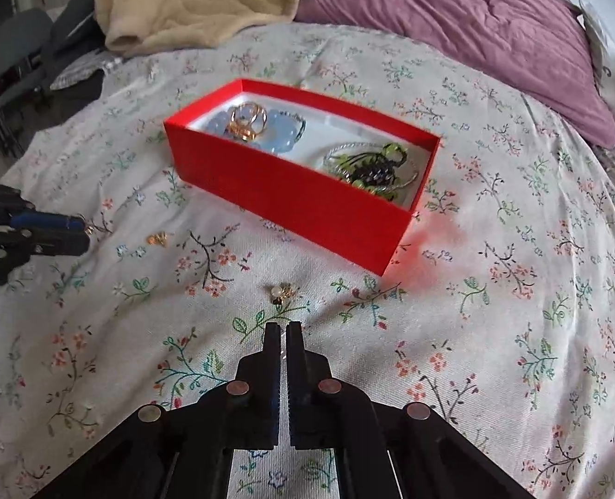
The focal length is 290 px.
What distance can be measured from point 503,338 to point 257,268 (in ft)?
0.53

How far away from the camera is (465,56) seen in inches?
16.20

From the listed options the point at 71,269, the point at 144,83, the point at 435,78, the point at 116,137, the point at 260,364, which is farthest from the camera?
the point at 144,83

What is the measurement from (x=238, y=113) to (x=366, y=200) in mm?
125

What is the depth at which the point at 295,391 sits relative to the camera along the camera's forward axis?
0.253 ft

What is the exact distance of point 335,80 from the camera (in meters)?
0.31

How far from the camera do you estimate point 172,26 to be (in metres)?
0.48

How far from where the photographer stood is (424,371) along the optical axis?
130mm

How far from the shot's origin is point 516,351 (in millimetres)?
134

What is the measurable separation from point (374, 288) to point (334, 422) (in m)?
0.10

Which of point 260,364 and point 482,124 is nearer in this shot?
point 260,364

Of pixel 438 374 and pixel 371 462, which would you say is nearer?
pixel 371 462

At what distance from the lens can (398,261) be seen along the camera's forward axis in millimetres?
178

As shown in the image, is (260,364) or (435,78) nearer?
(260,364)

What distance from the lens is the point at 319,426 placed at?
2.63 inches

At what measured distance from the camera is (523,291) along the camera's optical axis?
0.16 meters

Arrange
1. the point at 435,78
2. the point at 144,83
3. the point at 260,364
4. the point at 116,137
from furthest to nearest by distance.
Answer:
the point at 144,83 → the point at 435,78 → the point at 116,137 → the point at 260,364

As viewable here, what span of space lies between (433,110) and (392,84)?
6.3 cm

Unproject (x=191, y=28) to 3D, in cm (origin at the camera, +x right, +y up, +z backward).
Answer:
(-21.7, 44.5, -40.4)

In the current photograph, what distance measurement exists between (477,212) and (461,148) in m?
0.09

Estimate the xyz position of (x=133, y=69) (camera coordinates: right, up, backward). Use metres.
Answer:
(-0.380, 0.413, -0.455)

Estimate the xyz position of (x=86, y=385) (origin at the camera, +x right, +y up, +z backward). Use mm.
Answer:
(-122, -76, -109)

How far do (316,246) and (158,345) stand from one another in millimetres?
112
